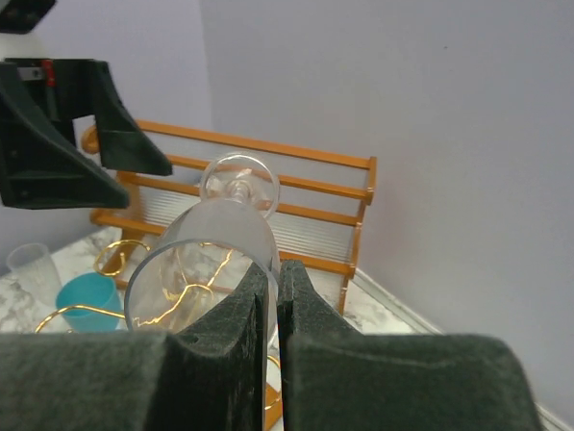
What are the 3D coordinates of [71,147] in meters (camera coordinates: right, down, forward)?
(-0.158, -0.050, 0.280)

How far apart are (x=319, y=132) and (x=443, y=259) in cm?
33.8

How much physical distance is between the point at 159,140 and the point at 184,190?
0.116m

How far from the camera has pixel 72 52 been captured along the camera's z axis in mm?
708

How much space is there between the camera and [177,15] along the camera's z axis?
81.3cm

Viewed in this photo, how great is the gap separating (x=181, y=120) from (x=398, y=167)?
0.568 meters

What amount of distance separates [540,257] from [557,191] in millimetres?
108

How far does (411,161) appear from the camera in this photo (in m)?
0.636

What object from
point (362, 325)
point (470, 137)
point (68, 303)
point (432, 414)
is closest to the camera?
point (432, 414)

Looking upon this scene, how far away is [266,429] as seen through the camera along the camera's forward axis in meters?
0.093

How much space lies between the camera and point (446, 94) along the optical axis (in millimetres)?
541

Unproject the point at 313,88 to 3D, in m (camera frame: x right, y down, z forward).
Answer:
(0.051, -0.240, 0.719)

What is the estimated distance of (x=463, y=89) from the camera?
520 millimetres

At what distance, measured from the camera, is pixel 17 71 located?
26.1cm

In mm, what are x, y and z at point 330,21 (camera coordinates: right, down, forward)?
(72, -321, 624)

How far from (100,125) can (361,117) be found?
0.443 metres

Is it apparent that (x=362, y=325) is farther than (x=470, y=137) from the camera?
Yes

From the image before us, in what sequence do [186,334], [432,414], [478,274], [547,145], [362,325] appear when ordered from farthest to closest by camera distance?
[362,325] > [478,274] > [547,145] > [186,334] > [432,414]

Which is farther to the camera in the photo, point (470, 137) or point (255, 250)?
point (470, 137)

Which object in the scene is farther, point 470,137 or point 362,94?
point 362,94

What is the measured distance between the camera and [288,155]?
66.2 cm

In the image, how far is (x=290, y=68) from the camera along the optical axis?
737 millimetres

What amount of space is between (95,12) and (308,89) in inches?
16.39
